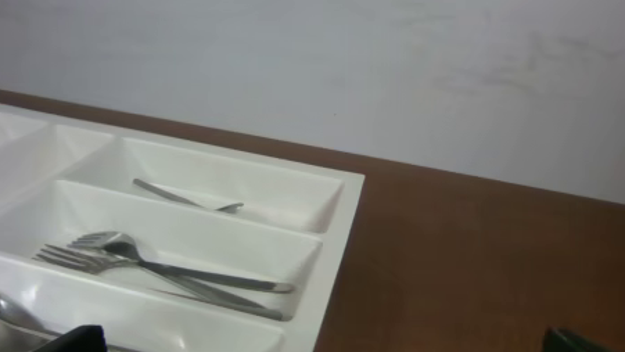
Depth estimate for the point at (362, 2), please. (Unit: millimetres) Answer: about 555 millimetres
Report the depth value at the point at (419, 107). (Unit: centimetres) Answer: about 59.3 centimetres
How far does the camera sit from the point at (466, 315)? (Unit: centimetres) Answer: about 36.5 centimetres
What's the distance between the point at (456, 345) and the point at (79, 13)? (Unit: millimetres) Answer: about 636 millimetres
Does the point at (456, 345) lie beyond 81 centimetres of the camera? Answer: no
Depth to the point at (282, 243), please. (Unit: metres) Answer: about 0.367 metres
